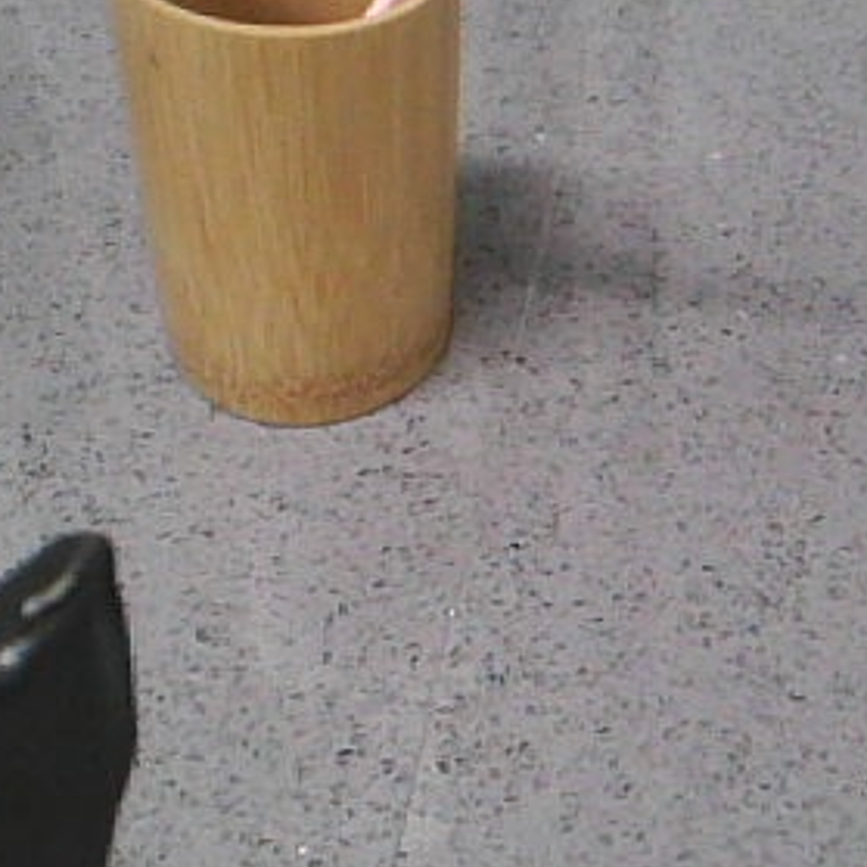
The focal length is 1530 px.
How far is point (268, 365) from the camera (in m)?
0.390
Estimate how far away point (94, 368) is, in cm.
41.5
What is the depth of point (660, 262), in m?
0.466
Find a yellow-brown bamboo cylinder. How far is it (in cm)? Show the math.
Pixel: (296, 122)
Endpoints: (138, 157), (457, 103)
Span in pixels = √((457 - 138)² + (157 - 103)²) = 324 px
Actual span ≈ 7.5 cm
Distance = focal length × actual span / span in pixels = 1530 × 7.5 / 324 = 35.4 cm
